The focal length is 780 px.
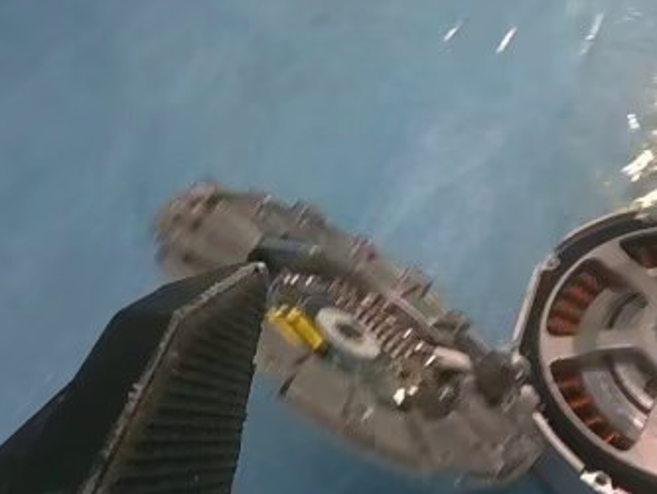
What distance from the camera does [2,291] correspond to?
0.929 ft

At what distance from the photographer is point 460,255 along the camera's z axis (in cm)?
25.7

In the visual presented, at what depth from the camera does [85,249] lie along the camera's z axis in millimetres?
288

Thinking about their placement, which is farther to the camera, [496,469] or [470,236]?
[470,236]

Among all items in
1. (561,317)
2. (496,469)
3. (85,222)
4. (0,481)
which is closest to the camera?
(0,481)

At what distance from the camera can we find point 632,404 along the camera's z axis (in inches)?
7.20

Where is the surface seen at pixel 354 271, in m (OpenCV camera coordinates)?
(0.006, 0.006, 0.180)

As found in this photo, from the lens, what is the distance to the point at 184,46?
1.200 feet

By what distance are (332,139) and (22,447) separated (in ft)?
0.798

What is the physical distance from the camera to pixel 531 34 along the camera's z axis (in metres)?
0.333

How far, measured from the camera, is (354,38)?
349 mm

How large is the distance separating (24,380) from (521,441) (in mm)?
163

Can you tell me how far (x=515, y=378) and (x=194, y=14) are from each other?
27.4 centimetres

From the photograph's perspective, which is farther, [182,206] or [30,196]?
[30,196]

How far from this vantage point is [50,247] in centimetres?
29.3

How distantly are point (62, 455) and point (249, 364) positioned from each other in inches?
1.35

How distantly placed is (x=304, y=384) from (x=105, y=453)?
85 mm

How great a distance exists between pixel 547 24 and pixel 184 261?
236 millimetres

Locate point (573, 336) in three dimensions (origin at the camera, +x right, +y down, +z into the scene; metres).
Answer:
(0.064, 0.024, 0.197)

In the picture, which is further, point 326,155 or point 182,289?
point 326,155

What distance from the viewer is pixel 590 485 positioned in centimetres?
17.1

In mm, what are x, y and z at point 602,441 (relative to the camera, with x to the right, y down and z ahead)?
(65, 46, 177)

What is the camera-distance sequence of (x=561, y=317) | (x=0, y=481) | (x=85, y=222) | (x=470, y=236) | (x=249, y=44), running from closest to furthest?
(x=0, y=481) < (x=561, y=317) < (x=470, y=236) < (x=85, y=222) < (x=249, y=44)
